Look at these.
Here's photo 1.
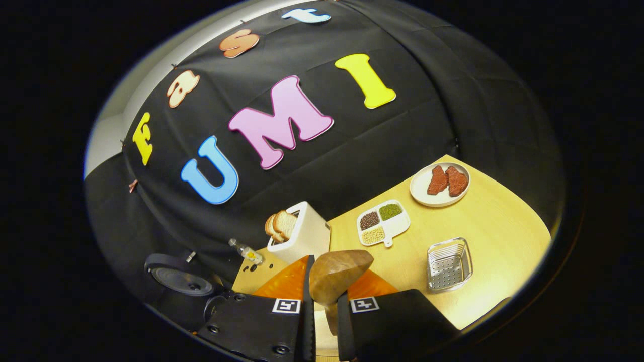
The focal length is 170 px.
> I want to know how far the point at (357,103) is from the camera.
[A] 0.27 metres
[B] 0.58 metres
[B] 0.58 metres
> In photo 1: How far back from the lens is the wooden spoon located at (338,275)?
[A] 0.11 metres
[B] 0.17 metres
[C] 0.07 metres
[C] 0.07 metres
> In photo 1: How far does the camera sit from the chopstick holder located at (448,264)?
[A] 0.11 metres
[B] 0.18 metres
[B] 0.18 metres
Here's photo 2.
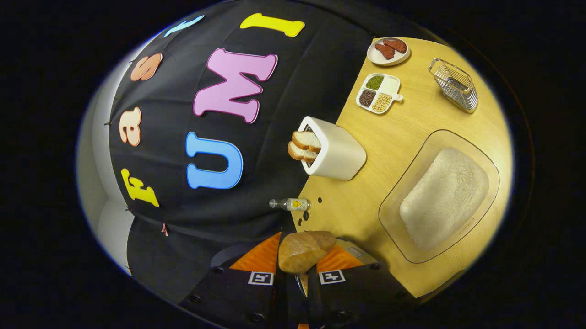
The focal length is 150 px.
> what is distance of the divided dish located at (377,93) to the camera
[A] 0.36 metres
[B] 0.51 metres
[A] 0.36 metres
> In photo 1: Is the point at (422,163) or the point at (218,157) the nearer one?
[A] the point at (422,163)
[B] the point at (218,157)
[B] the point at (218,157)
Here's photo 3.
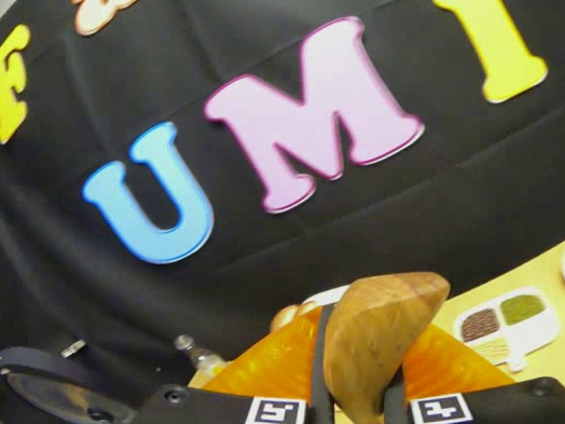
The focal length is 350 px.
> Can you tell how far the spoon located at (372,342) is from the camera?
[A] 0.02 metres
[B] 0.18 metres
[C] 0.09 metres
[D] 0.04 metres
[C] 0.09 metres
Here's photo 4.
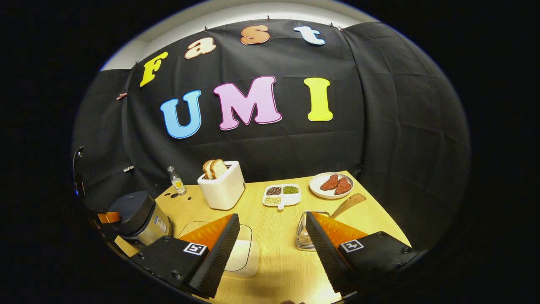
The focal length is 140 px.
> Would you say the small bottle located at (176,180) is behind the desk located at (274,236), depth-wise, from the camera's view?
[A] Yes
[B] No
[A] Yes
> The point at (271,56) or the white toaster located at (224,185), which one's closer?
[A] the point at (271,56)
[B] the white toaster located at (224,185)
[B] the white toaster located at (224,185)
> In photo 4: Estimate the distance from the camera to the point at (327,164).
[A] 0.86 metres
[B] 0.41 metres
[A] 0.86 metres
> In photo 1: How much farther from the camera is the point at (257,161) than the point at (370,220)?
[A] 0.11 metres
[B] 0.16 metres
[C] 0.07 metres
[A] 0.11 metres
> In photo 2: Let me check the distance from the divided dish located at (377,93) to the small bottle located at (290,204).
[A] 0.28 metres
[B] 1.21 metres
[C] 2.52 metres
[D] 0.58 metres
[D] 0.58 metres
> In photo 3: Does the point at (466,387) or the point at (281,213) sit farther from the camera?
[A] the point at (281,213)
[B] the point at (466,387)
[A] the point at (281,213)
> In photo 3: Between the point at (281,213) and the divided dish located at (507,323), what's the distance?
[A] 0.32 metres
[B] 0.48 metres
[B] 0.48 metres
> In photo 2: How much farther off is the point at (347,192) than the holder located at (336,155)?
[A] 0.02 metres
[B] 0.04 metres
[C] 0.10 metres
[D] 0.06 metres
[C] 0.10 metres
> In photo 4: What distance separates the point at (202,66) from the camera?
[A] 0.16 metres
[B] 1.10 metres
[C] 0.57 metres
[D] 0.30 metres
[C] 0.57 metres
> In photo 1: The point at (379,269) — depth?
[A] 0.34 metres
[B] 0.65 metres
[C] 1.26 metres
[A] 0.34 metres
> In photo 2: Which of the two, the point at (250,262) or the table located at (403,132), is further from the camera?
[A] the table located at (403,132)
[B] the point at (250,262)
[A] the table located at (403,132)
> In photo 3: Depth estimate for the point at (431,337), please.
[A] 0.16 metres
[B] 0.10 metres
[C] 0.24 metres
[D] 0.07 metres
[B] 0.10 metres
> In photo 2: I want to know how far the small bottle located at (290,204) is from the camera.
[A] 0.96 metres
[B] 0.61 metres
[B] 0.61 metres
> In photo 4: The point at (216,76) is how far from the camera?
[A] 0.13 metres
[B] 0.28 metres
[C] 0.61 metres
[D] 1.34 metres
[C] 0.61 metres
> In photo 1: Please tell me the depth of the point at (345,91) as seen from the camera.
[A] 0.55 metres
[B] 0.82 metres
[A] 0.55 metres
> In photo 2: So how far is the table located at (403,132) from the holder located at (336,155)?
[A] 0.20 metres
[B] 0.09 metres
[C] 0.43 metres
[A] 0.20 metres
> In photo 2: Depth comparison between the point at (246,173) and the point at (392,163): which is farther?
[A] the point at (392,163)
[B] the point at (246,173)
[B] the point at (246,173)
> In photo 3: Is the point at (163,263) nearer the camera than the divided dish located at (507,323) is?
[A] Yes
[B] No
[B] No
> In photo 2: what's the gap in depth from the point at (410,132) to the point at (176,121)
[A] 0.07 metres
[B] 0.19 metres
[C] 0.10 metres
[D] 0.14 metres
[B] 0.19 metres
